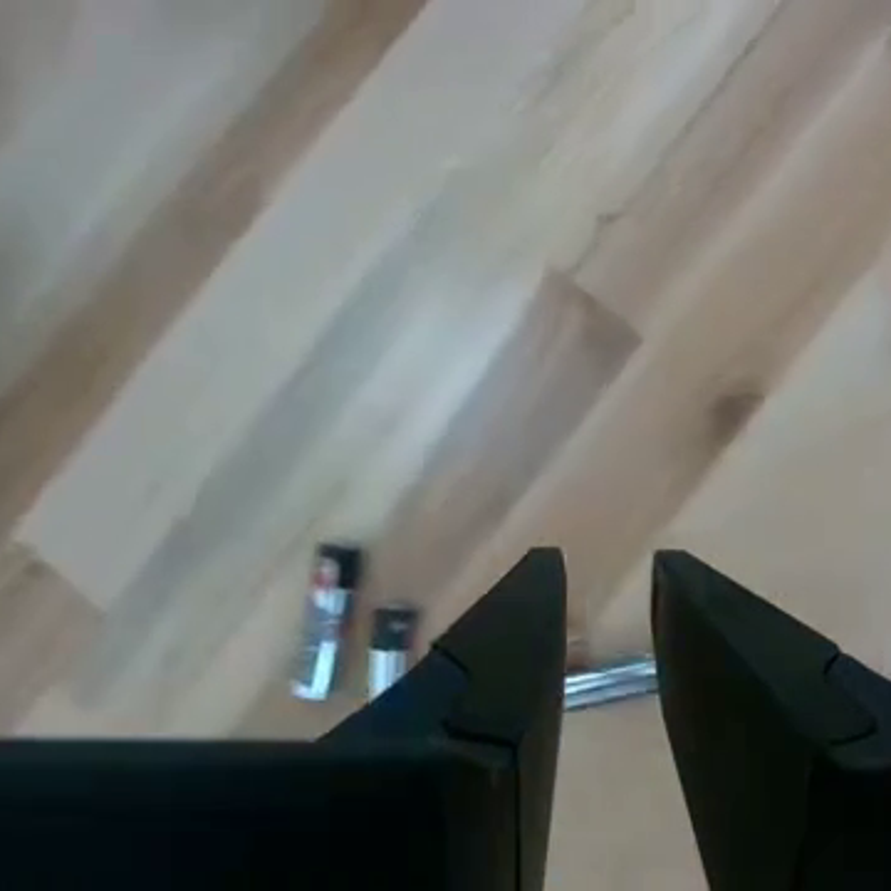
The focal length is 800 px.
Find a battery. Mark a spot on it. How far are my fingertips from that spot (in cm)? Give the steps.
Where the fingertips would meet: pixel (608, 597), depth ≈ 11.0 cm
Battery: pixel (337, 568), depth ≈ 27.0 cm
Ahead = object depth - fingertip depth = 27.0 - 11.0 = 16.0 cm
Right of the fingertips ≈ -7.6 cm
Down from the fingertips ≈ 1.8 cm
Distance = √(ahead² + right² + down²) = √(16.0² + (-7.6)² + 1.8²) = 17.8 cm
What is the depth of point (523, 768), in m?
0.063
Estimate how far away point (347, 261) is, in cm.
27.4
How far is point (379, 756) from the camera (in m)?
0.037
